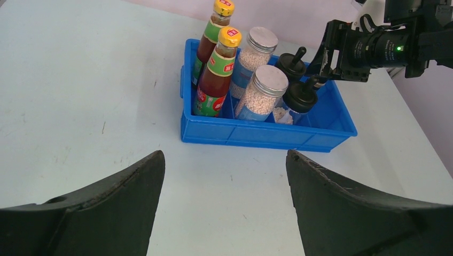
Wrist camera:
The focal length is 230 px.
| the blue tray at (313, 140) side relative to gripper (left/right) | right |
| the blue tray axial distance ahead of gripper (centimetres) | 19.4 |
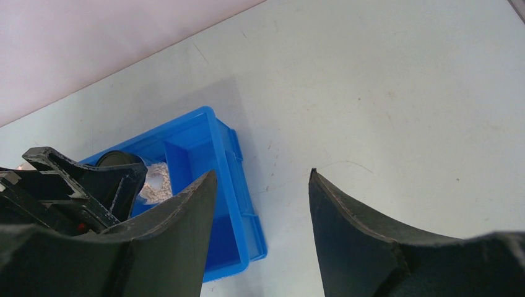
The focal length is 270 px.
| the blue tray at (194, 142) side relative to gripper (left/right) | left |
| the blue tray axial distance ahead of gripper (centimetres) | 17.7 |
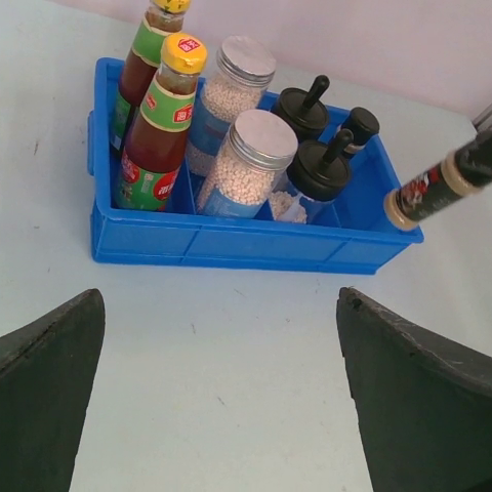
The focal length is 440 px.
| the blue tray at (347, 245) side relative to gripper (left/right) | right |
| the blue tray axial distance ahead of gripper (centimetres) | 21.4 |
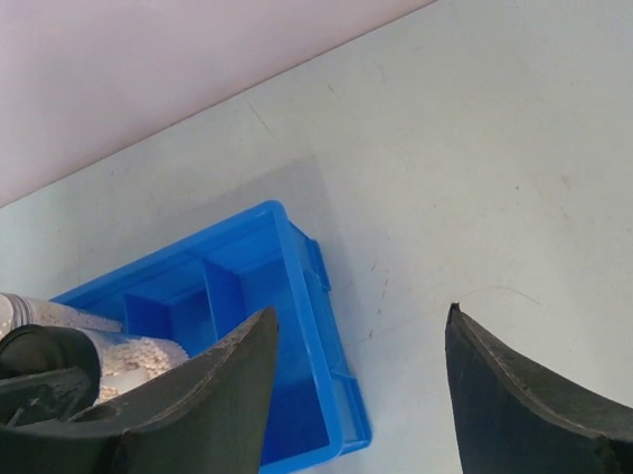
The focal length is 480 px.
| the blue tray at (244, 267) side relative to gripper (left/right) | left |
| the blue tray axial distance ahead of gripper (centimetres) | 20.2 |
